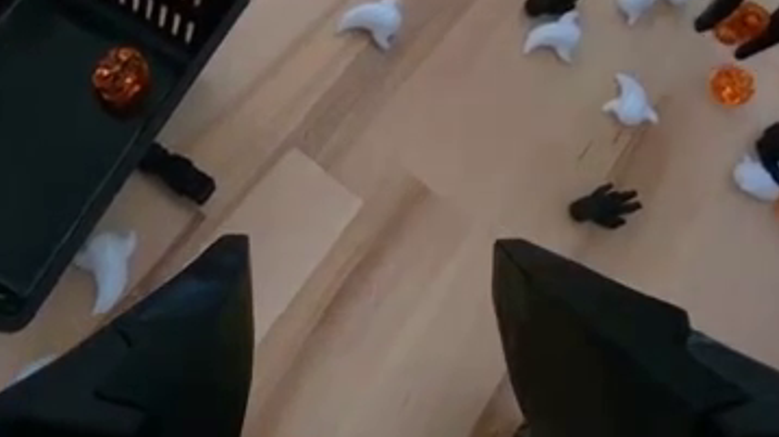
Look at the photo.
Suppose a bug flipped the camera feed horizontally. Would the orange rounded decoration at (120, 70) then show up to the right or left of the white ghost at (377, 16)?

right

Does the orange rounded decoration at (120, 70) fall inside the right half of the frame?

no

